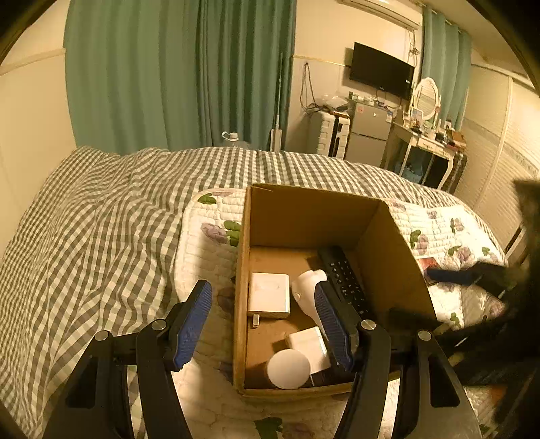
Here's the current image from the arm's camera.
Is point <150, 98> less than 1.7 metres away from where the picture was taken? Return a boolean. -> true
Is point <256, 301> or point <328, 295> the nearer one? -> The closer one is point <328, 295>.
What's the distance to point <351, 166> from the camera position in meters? Roughly is fine. -> 0.49 metres.
